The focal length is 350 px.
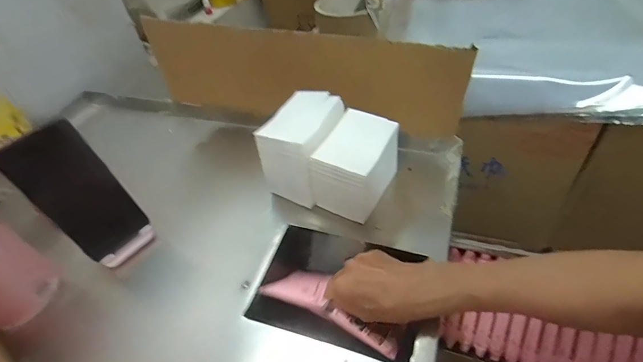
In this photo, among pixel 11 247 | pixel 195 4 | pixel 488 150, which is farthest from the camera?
pixel 195 4

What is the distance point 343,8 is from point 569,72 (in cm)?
34.0

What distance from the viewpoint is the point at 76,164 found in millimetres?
380

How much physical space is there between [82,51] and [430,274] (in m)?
0.747

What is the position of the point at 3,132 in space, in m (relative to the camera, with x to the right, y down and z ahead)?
(-0.373, -0.057, 0.406)

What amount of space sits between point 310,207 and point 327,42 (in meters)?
0.217

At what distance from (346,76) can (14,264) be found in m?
0.446

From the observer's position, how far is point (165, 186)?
2.043 feet

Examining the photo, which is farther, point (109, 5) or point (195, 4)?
point (195, 4)

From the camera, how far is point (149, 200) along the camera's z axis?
614mm

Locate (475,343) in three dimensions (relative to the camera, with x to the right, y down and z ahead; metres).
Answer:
(0.180, 0.190, 0.420)

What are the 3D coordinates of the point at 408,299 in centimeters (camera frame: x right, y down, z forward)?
(8.1, 11.0, 33.1)

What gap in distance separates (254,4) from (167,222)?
2.795 ft

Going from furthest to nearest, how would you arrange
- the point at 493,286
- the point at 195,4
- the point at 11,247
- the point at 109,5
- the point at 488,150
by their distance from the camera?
the point at 195,4 > the point at 109,5 > the point at 488,150 > the point at 11,247 > the point at 493,286

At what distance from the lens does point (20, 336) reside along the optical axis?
0.386 meters

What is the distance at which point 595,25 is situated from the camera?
1.677 feet

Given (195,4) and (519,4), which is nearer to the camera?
(519,4)

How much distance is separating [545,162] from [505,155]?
0.213 feet

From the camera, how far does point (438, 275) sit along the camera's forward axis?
13.64 inches

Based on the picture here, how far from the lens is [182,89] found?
59.8 cm

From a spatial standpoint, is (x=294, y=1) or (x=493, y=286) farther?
(x=294, y=1)

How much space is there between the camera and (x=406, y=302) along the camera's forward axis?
332mm

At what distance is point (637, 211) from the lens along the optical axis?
0.610 metres
